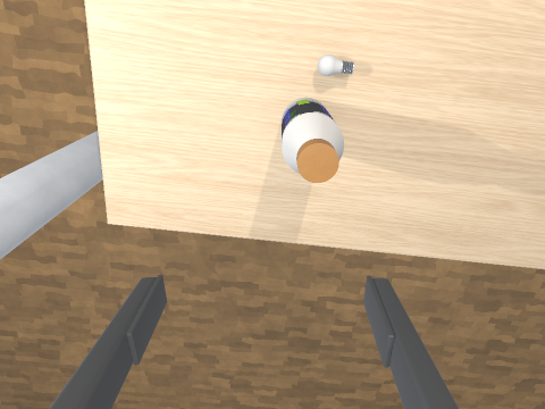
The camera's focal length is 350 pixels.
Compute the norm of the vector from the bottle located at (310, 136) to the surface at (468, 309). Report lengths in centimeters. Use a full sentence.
The 3D distance between the bottle located at (310, 136) and the surface at (468, 309) comes to 150.9 cm.
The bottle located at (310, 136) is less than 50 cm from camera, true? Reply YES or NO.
YES
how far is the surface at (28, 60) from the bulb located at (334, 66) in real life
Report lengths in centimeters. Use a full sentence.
Measured point to point, the bulb located at (334, 66) and the surface at (28, 60) are 112.7 cm apart.
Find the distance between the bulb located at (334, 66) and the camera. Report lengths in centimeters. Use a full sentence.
From where the picture was taken, the bulb located at (334, 66) is about 33.5 cm away.
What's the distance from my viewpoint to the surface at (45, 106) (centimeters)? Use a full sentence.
The distance from the camera to the surface at (45, 106) is 112.3 cm.
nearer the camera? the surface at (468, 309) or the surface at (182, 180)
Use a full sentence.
Weighing the surface at (468, 309) against the surface at (182, 180) for camera distance, the nearer is the surface at (182, 180).
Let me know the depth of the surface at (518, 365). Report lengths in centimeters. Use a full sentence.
From where the picture was taken, the surface at (518, 365) is about 157.8 cm away.
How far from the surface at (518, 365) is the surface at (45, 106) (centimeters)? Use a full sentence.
The 3D distance between the surface at (45, 106) and the surface at (518, 365) comes to 218.2 cm.
